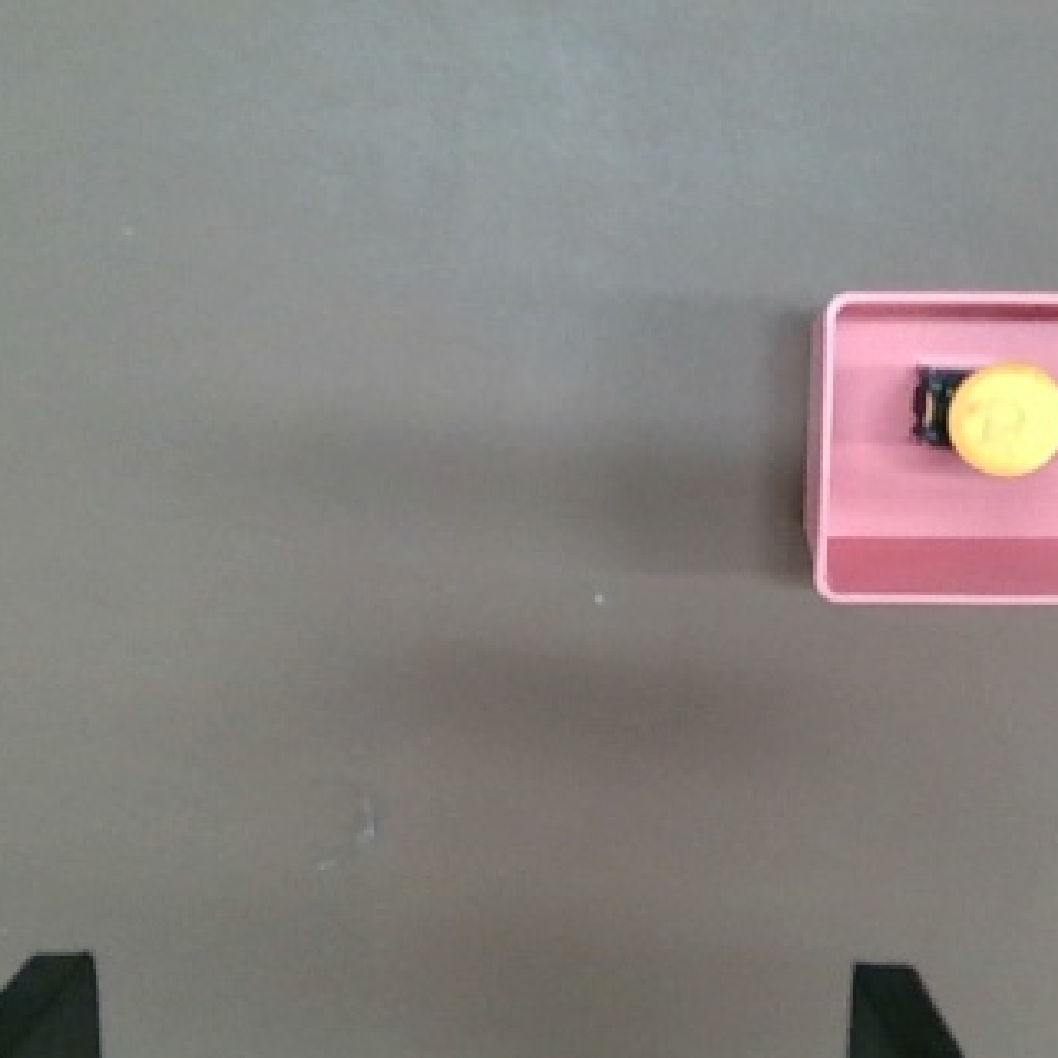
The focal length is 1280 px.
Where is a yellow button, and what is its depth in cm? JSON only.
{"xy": [1006, 408], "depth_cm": 42.9}
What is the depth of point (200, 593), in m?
0.53
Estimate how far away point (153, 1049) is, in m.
0.58
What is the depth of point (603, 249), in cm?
50.1
